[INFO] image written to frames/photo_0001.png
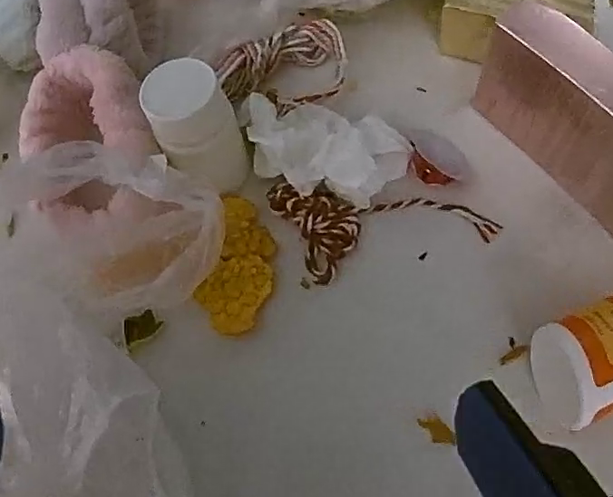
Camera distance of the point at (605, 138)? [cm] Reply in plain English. About 19.0 cm.
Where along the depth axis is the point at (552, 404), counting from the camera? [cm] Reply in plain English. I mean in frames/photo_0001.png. The point at (552, 404) sits about 19.1 cm away.
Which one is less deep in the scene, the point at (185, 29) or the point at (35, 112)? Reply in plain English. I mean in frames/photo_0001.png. The point at (35, 112) is closer to the camera.
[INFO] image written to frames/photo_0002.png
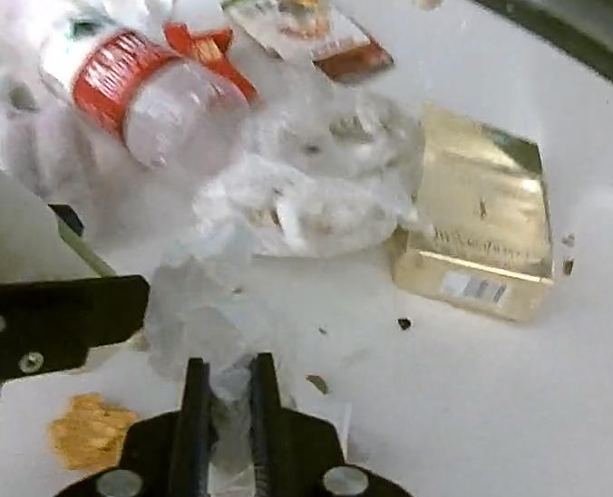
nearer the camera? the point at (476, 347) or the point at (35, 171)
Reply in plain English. The point at (35, 171), by the look of it.
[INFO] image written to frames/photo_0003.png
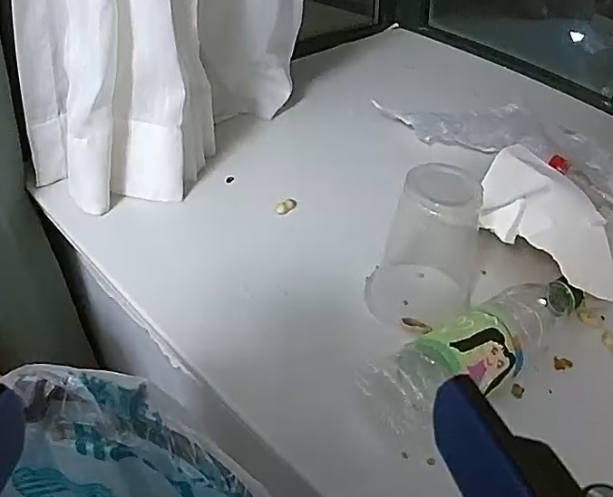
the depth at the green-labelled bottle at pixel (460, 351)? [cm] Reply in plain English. Approximately 36.1 cm.
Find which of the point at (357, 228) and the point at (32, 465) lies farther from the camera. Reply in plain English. The point at (357, 228) is further away.
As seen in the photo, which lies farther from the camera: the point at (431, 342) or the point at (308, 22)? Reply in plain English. The more distant is the point at (308, 22).
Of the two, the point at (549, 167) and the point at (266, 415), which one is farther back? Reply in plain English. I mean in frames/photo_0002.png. The point at (549, 167).
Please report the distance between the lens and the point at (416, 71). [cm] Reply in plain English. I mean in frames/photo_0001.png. It's about 26.2 cm away.
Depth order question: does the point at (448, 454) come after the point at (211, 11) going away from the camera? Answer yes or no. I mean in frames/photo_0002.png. no
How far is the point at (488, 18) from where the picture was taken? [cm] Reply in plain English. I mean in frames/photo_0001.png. Close to 23.3 cm.
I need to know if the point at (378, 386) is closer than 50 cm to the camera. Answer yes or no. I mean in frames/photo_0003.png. yes
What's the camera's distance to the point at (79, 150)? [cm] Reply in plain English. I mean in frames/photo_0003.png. Roughly 53.1 cm.
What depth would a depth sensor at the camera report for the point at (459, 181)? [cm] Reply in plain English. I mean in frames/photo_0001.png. It's roughly 23.7 cm from the lens.
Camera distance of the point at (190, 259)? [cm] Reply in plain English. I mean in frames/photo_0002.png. 13.5 cm, roughly.
